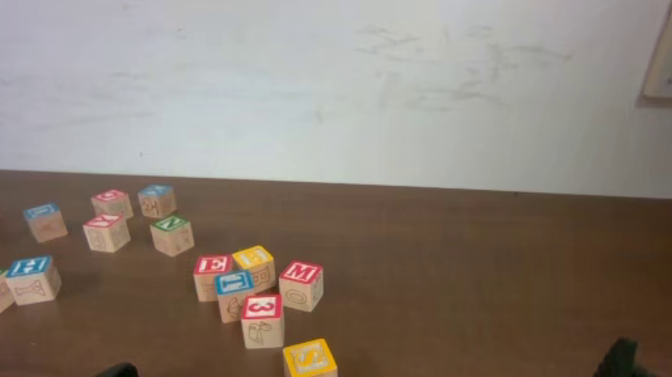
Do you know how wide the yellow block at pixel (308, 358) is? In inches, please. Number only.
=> 1.2
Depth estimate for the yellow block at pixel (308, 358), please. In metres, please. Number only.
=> 0.289
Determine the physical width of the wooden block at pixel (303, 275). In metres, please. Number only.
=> 0.040
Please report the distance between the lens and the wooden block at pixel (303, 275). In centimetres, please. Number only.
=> 37.4
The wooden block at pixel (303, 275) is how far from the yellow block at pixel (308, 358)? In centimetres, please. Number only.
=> 9.8
